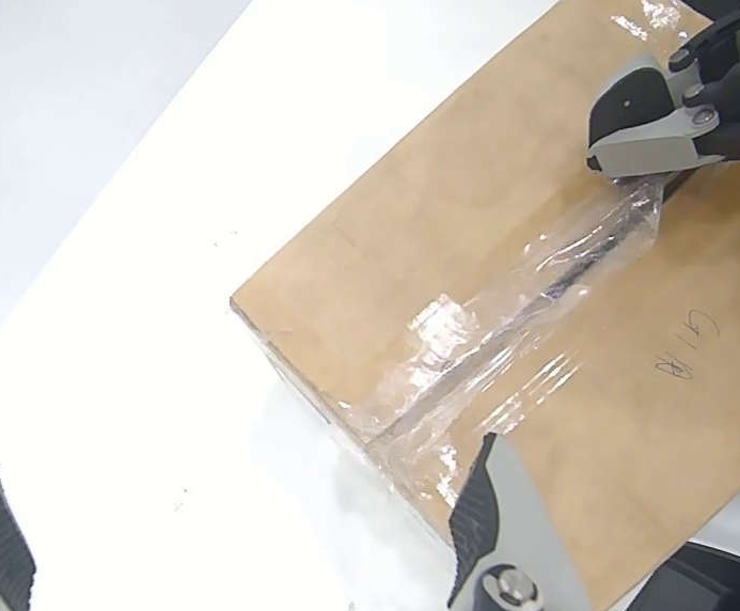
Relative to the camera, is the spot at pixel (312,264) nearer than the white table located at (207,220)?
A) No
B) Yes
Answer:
B)
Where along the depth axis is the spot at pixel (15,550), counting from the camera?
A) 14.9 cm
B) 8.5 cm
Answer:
B)
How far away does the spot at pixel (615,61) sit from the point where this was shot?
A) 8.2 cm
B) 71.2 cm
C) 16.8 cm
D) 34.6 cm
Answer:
D)
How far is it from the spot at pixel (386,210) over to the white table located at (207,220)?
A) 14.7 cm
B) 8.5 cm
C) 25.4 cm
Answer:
C)
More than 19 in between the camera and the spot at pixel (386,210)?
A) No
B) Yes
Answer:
A)
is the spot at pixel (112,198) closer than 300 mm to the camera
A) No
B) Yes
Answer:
A)
